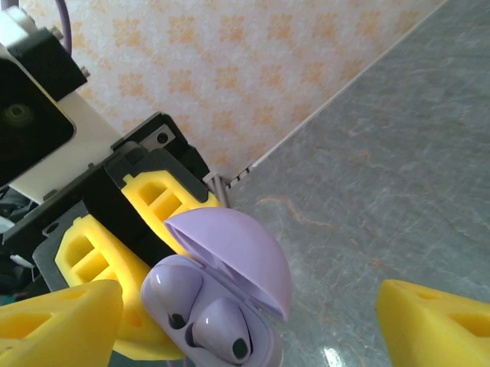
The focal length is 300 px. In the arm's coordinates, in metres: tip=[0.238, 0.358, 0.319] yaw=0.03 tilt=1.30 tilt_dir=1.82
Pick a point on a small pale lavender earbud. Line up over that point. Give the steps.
Small pale lavender earbud: pixel (220, 330)
Going straight down, the gripper lands at: (249, 293)
Gap right in the image ≈ 0.003 m
Gap up in the image ≈ -0.015 m
Image right, in the arm's axes = (cos(yaw), sin(yaw)) = (cos(0.03), sin(0.03)) = (1.000, 0.030)
Image up, in the arm's axes = (-sin(yaw), cos(yaw)) = (-0.030, 1.000)
Move = gap right · image right + gap up · image up = 0.003 · (1.000, 0.030) + (-0.015) · (-0.030, 1.000) = (0.003, -0.015) m
Goal = tip + move = (0.238, 0.358) + (0.003, -0.015) = (0.241, 0.343) m
Length of the move = √(0.003² + (-0.015)²) = 0.015 m
Lined up to begin with (within 0.02 m)? 0.015 < 0.02, so yes
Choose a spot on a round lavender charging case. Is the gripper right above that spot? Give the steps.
Round lavender charging case: pixel (239, 259)
Going straight down, the gripper lands at: (249, 293)
Gap right in the image ≈ 0.013 m (as if seen from straight overhead; perspective puts the point's pixel left of the landing spot)
Gap up in the image ≈ -0.002 m
Image right, in the arm's axes = (cos(yaw), sin(yaw)) = (cos(0.03), sin(0.03)) = (1.000, 0.030)
Image up, in the arm's axes = (-sin(yaw), cos(yaw)) = (-0.030, 1.000)
Move = gap right · image right + gap up · image up = 0.013 · (1.000, 0.030) + (-0.002) · (-0.030, 1.000) = (0.013, -0.002) m
Goal = tip + move = (0.238, 0.358) + (0.013, -0.002) = (0.251, 0.356) m
Length of the move = √(0.013² + (-0.002)²) = 0.013 m
Lined up (within 0.02 m)? 0.013 < 0.02, so yes
